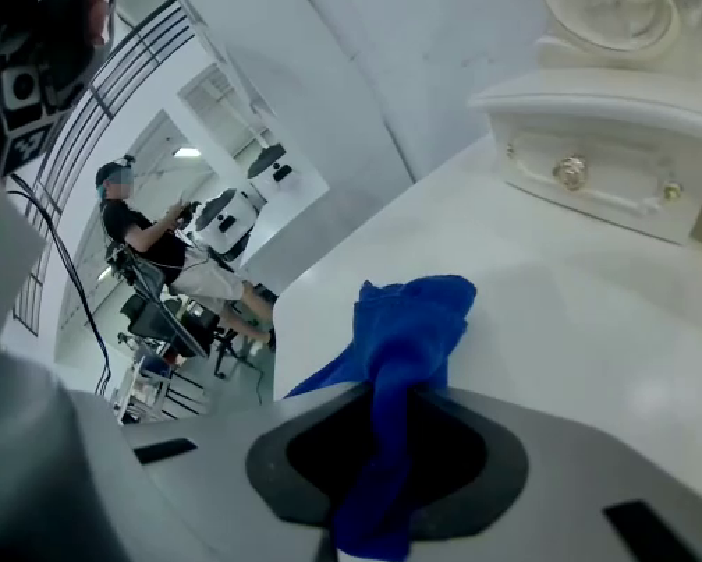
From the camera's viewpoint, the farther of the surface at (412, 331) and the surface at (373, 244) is the surface at (373, 244).
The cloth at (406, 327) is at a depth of 10 cm.
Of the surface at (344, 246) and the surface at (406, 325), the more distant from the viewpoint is the surface at (344, 246).
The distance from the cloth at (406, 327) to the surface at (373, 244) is 17 cm.
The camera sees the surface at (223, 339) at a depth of 217 cm.
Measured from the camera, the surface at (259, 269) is 67 cm away.
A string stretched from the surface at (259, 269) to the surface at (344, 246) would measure 47 cm.
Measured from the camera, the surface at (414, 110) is 41 cm away.
